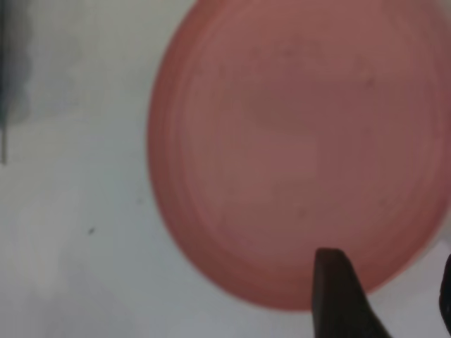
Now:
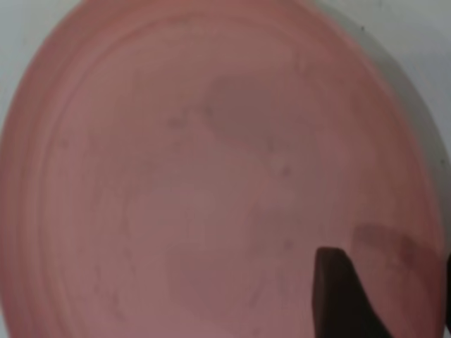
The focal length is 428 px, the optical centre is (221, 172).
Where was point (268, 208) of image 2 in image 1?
[358, 115]
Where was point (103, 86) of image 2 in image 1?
[237, 36]
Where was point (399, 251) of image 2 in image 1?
[448, 137]
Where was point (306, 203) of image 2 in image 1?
[386, 110]
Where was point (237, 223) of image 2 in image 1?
[333, 127]
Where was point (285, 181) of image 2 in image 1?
[372, 96]
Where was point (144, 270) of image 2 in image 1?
[260, 164]
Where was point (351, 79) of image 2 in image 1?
[424, 26]
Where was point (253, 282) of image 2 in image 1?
[342, 166]
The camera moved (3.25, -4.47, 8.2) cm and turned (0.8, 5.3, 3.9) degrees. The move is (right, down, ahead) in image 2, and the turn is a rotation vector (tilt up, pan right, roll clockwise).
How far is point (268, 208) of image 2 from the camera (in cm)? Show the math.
In image 1: (358, 115)
Lens distortion: small
Without the rotation = (358, 115) rotated by (-0.8, -5.3, -3.9) degrees = (311, 115)
Disparity in y = 115 − 208 = -93 px
Pixels from centre = 115 − 172 = -57 px
Depth = (focal length × move down − pixels from centre × move ahead) ÷ disparity = (428 × (-4.47) − (-57) × 8.2) ÷ (-93) = (-1913.16 − (-467.4)) ÷ (-93) = -1445.76 ÷ (-93) = 15.5 cm
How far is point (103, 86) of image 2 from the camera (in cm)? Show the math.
In image 1: (237, 36)
Lens distortion: small
Without the rotation = (237, 36) rotated by (-0.8, -5.3, -3.9) degrees = (188, 43)
Disparity in x = 188 − 103 = 85 px
Pixels from centre = 188 − 221 = -33 px
Depth = (focal length × move right − pixels from centre × move ahead) ÷ disparity = (428 × 3.25 − (-33) × 8.2) ÷ 85 = (1391 − (-270.6)) ÷ 85 = 1661.6 ÷ 85 = 19.5 cm
